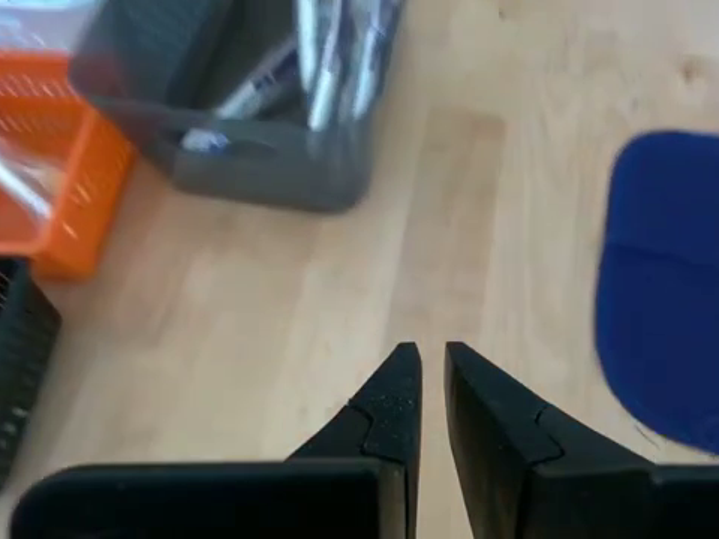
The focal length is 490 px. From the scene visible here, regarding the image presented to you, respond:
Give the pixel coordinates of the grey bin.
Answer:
(306,62)

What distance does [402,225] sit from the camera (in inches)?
10.63

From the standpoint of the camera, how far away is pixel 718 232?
256 millimetres

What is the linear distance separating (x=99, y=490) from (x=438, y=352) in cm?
21.3

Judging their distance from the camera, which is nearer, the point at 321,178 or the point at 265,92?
the point at 321,178

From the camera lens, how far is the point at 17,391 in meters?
0.220

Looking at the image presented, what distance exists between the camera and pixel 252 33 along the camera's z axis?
33.4 cm

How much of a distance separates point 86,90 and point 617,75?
1.004 feet

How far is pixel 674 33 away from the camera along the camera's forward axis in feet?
1.049

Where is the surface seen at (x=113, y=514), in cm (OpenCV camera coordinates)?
(-1.9, 1.9, 3.7)

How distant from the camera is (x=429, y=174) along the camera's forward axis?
283mm

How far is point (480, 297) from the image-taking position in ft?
0.821

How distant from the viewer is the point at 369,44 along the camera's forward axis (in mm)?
260

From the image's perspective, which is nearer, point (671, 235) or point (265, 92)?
point (671, 235)

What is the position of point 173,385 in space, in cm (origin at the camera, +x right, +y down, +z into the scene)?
(-9.0, 5.7, 24.0)

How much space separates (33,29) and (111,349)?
0.158m

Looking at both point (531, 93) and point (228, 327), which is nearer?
point (228, 327)

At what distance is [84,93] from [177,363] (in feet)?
0.424
